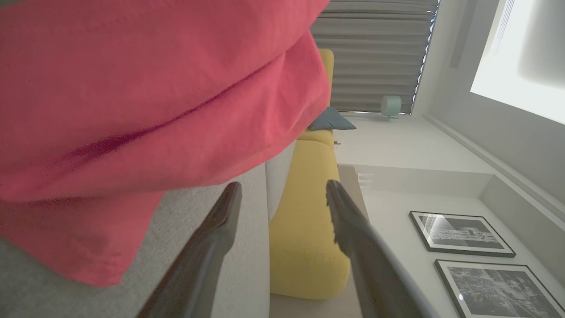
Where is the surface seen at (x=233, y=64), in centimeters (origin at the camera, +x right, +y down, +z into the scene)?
(-1.8, -3.4, 8.0)

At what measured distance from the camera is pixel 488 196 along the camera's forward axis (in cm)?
192.9

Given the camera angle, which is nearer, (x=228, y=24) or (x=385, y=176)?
(x=228, y=24)

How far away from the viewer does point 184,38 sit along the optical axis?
70 millimetres

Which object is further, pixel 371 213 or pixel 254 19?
pixel 371 213

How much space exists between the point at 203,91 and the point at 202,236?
51 mm

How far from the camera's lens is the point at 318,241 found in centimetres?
84.6

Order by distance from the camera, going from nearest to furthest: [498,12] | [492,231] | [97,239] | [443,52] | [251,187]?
[97,239]
[251,187]
[492,231]
[498,12]
[443,52]

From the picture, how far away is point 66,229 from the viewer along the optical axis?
0.293 feet

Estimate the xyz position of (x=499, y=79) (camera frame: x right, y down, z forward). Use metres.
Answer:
(2.273, -0.835, 2.200)

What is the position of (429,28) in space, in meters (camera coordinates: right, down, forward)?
(2.109, -1.880, 3.110)

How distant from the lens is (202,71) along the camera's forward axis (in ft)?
0.24

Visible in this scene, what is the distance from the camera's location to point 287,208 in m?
1.01

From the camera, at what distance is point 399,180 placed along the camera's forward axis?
2076 millimetres

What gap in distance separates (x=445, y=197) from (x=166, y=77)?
2.58m

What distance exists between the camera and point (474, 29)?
2.63 m

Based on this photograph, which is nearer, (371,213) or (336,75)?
(371,213)

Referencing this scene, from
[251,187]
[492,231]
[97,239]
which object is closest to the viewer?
[97,239]

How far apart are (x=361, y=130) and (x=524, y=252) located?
6.525 ft

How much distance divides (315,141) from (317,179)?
1.857ft

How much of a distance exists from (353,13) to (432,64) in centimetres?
141.2

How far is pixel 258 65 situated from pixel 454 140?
336.7 centimetres

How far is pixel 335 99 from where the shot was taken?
360.6 centimetres
